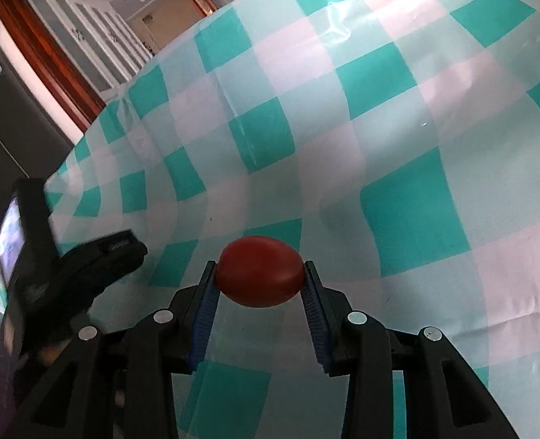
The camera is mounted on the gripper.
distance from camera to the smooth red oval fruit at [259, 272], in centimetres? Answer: 10.6 centimetres.
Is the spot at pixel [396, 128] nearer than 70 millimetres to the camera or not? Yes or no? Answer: No.
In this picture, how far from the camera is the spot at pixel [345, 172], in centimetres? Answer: 17.9 centimetres.
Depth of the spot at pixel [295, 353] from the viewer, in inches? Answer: 5.0 inches.
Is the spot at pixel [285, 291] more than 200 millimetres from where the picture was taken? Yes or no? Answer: No.
